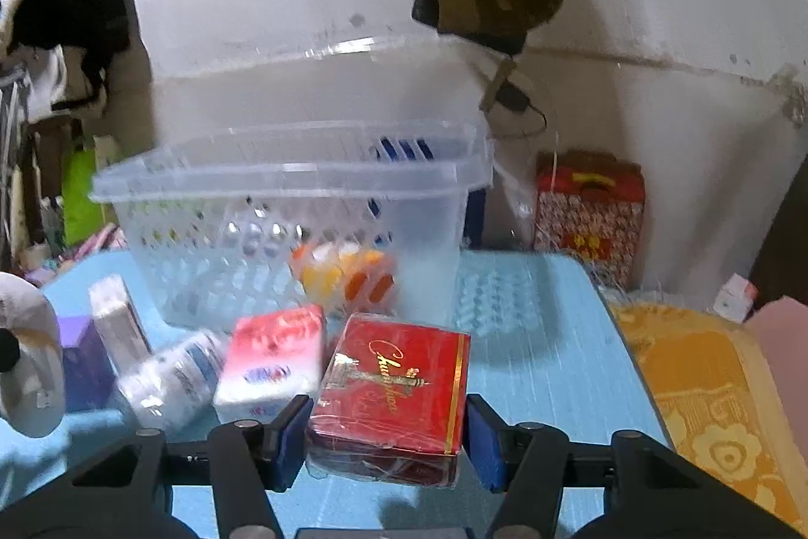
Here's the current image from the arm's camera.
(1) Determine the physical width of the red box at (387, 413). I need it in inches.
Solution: Something like 1.7 inches.
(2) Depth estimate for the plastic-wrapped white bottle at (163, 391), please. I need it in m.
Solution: That's 0.213 metres.
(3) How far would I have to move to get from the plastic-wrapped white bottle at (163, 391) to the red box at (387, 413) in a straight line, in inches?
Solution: My estimate is 5.8 inches.
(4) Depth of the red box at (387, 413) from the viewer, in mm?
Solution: It's roughly 127 millimetres from the lens.
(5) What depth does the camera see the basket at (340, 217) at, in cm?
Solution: That's 24.4 centimetres.
